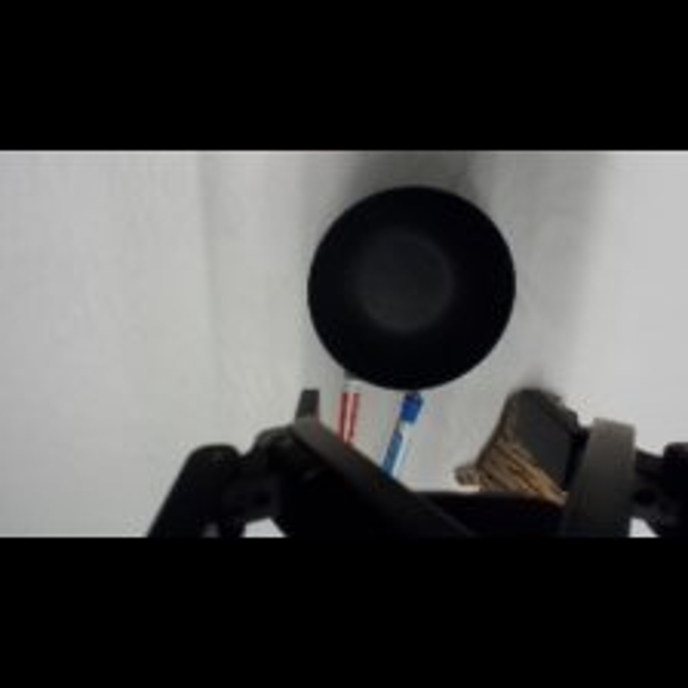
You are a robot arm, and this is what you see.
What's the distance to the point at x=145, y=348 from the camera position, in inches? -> About 15.8in
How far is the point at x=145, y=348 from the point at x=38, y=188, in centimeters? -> About 18.3cm
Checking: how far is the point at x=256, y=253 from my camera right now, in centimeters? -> About 37.1cm
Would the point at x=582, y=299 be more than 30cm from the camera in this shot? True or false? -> True
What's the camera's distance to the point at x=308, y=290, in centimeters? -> About 31.7cm
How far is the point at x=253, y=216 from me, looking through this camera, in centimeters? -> About 36.2cm
